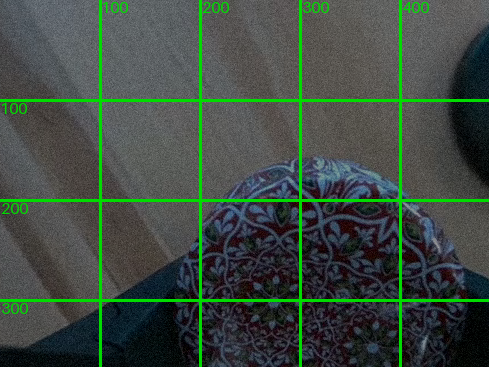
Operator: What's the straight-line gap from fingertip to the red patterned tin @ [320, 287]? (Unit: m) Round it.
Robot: 0.04 m
